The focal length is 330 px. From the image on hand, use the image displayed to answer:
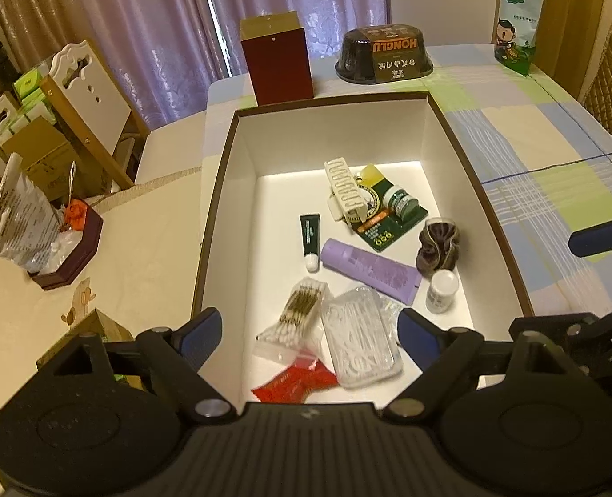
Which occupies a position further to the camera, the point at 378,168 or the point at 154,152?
the point at 154,152

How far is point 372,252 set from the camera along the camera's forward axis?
354mm

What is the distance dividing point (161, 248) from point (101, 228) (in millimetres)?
264

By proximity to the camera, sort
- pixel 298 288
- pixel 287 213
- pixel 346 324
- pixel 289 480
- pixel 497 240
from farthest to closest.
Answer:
pixel 287 213, pixel 298 288, pixel 346 324, pixel 497 240, pixel 289 480

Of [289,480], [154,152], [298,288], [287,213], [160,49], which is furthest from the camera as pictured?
[160,49]

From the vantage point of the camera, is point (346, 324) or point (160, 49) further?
point (160, 49)

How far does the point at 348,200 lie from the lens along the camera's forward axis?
0.37m

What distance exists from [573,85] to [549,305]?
107.4cm

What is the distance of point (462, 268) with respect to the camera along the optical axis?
32.7cm

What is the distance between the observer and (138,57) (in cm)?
122.3

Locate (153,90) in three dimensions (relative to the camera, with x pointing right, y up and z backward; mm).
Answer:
(-766, 774, -1385)

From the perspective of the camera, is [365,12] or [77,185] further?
[365,12]

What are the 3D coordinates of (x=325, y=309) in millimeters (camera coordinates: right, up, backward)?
(18, -58, -309)

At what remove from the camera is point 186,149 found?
1.07 metres

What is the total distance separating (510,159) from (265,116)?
1.214ft

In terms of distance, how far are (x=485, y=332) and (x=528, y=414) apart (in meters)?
0.26

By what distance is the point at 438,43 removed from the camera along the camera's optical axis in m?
1.00

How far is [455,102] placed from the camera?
1.715 feet

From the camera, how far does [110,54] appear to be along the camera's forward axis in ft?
3.82

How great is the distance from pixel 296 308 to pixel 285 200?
173 millimetres

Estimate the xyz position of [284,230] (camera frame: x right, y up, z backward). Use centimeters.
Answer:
(-2.6, 2.2, -40.7)

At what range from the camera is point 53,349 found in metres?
0.52

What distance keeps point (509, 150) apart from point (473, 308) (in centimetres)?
29.9
